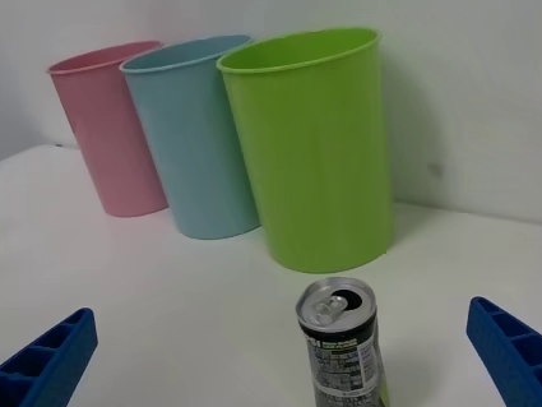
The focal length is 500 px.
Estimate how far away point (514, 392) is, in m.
0.111
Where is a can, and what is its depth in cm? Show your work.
Location: (343, 378)
Opposite edges: (310, 363), (380, 355)
Span in pixels = sqrt((380 - 310)**2 + (363 - 355)**2) = 70 px
Actual span ~ 4.5 cm
Depth = focal length * actual span / span in pixels = 500 * 4.5 / 70 = 32.1 cm
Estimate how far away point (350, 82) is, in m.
0.436
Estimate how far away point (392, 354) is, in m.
0.406
